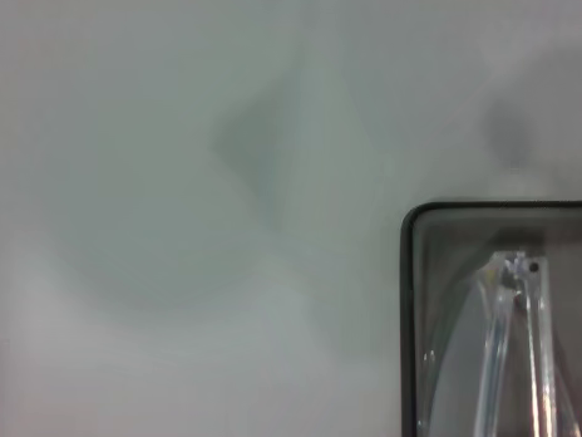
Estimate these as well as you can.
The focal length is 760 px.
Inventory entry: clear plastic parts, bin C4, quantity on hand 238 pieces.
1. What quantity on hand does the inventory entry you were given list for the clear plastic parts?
238 pieces
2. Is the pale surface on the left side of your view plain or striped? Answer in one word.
Plain
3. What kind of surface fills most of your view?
A smooth, pale grey surface
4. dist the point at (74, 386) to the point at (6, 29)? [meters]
around 0.112 metres
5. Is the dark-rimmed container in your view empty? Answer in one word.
No
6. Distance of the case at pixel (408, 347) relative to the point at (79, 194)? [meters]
around 0.111 metres
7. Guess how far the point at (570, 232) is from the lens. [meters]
around 0.233 metres
